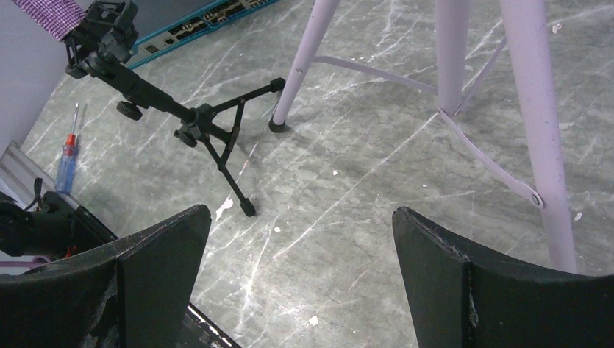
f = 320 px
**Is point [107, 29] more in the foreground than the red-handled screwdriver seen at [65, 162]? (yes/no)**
yes

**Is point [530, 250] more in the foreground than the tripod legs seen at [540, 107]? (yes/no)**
no

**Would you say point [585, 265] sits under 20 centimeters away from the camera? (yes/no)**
no

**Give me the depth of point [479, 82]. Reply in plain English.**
The camera is separated from point [479, 82] by 32.0 centimeters.

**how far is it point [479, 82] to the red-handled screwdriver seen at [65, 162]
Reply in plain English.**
Taking depth into account, point [479, 82] and the red-handled screwdriver seen at [65, 162] are 64.1 centimeters apart.

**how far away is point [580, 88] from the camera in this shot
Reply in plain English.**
Point [580, 88] is at a depth of 29.1 centimeters.

